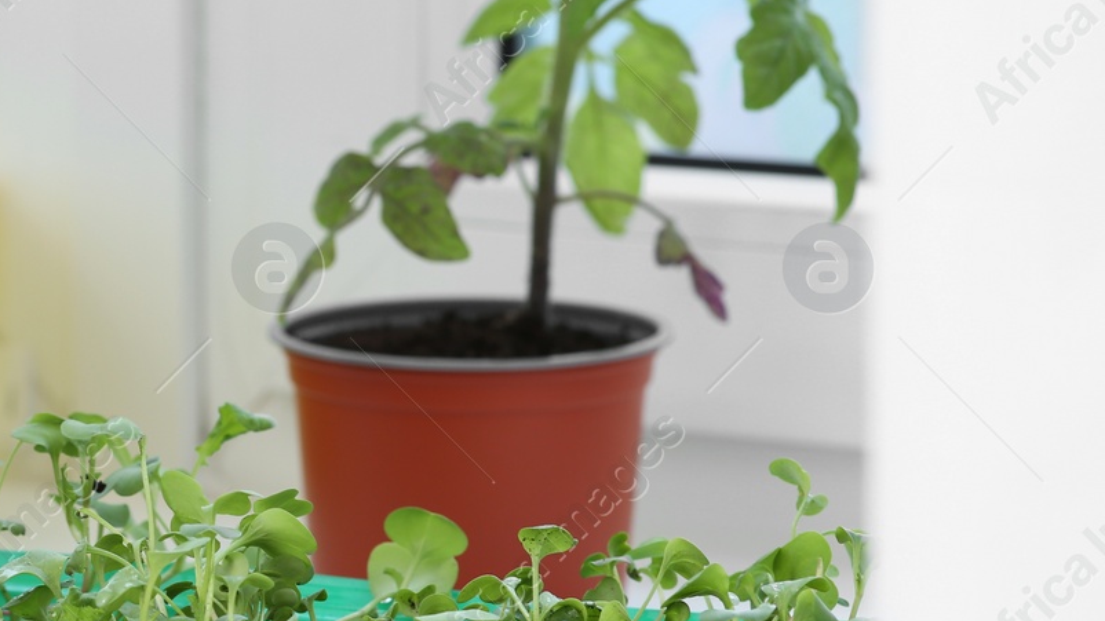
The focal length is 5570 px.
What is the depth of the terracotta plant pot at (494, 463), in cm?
187.1
